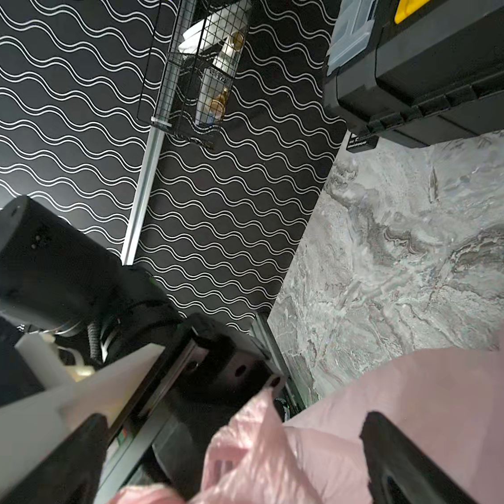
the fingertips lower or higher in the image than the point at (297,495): Higher.
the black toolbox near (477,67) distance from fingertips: 33.3 cm.
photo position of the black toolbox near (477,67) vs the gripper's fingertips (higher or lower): Higher.
